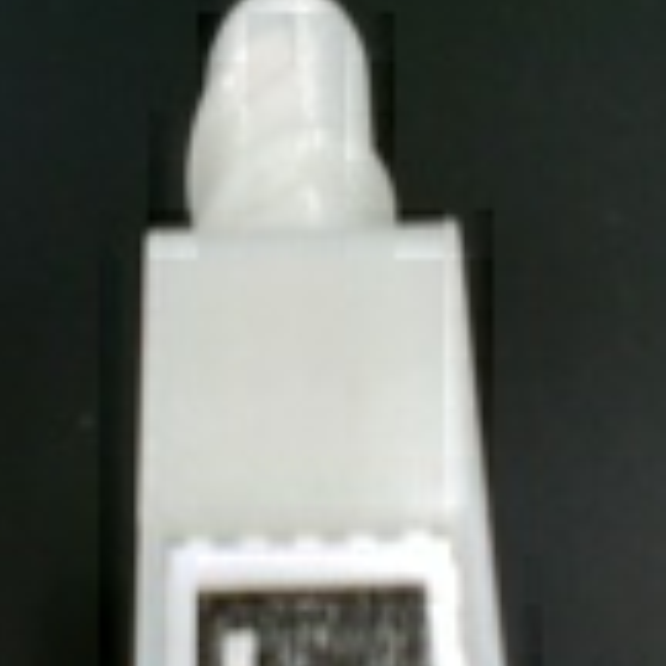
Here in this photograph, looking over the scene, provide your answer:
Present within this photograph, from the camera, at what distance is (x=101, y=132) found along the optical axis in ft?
0.468

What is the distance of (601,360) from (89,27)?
0.080 meters

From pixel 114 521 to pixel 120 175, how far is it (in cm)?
3.3

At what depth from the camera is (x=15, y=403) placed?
0.127 m

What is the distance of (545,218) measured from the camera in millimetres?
135

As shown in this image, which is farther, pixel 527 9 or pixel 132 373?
pixel 527 9

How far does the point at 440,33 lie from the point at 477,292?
2.7 centimetres

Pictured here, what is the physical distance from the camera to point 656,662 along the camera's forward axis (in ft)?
0.369

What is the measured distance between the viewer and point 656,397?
0.409 ft

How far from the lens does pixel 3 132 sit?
14.3cm

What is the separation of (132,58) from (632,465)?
3.09 inches

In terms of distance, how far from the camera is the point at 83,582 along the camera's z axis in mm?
117

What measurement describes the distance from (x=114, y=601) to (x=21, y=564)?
1.3cm

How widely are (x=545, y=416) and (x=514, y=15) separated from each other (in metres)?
0.040

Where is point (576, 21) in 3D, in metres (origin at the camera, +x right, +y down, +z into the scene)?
(0.035, -0.025, 0.147)

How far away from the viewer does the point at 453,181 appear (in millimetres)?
137

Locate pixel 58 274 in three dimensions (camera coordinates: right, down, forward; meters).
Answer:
(-0.038, -0.005, 0.134)

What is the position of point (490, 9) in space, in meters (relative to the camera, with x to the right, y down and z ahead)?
(0.023, -0.027, 0.148)

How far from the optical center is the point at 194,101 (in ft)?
0.472
